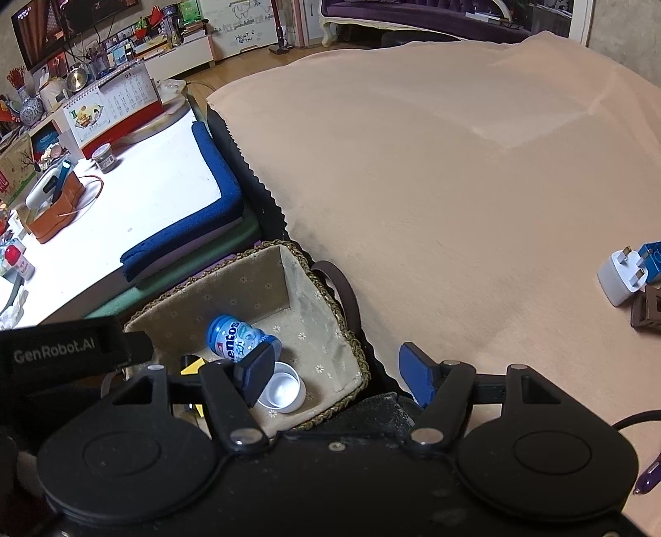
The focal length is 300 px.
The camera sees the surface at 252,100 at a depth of 458 millimetres.
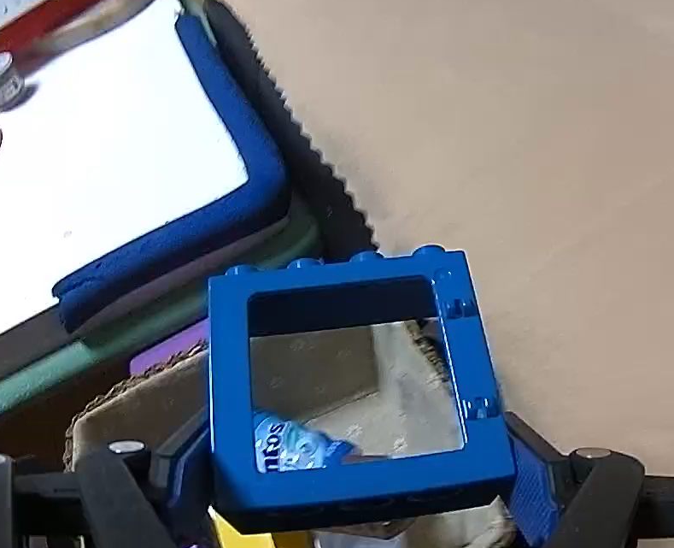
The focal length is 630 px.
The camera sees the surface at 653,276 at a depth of 268 millimetres.
